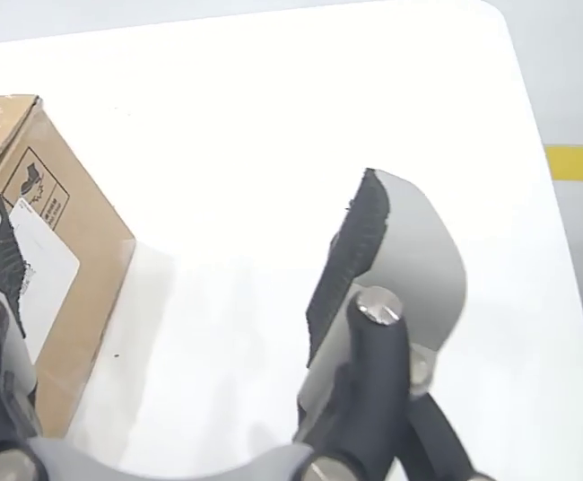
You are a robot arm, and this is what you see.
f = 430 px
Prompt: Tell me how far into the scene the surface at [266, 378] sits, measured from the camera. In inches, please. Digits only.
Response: 11.3

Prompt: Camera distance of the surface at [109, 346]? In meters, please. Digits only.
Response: 0.299

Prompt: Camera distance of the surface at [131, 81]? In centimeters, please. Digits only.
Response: 43.7

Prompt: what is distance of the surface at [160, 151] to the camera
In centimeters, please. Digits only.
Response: 38.4

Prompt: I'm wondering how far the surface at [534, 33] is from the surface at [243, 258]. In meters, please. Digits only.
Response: 1.322

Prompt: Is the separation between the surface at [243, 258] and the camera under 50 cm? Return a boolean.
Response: true

